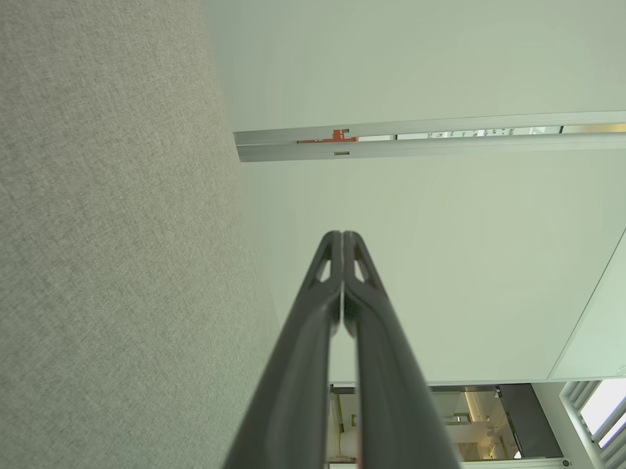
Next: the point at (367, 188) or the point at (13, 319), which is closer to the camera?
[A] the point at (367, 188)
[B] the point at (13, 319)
B
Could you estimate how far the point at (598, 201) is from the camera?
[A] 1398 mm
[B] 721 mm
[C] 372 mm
B
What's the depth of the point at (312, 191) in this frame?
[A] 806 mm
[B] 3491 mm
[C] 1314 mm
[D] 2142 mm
A
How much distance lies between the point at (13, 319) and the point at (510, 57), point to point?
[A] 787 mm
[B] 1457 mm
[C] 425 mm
A
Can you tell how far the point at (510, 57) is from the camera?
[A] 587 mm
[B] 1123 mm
A
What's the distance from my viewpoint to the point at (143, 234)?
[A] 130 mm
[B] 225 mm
B
